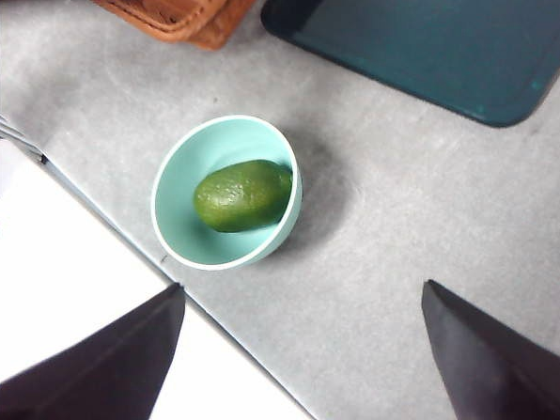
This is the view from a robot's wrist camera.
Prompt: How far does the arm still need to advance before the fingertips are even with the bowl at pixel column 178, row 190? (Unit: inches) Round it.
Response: 8 in.

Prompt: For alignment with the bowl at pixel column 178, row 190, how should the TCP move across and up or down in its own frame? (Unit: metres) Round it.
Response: Left 0.10 m, then down 0.05 m.

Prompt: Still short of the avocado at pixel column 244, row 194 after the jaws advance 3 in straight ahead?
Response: Yes.

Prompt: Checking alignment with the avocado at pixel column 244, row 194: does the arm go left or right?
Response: Left.

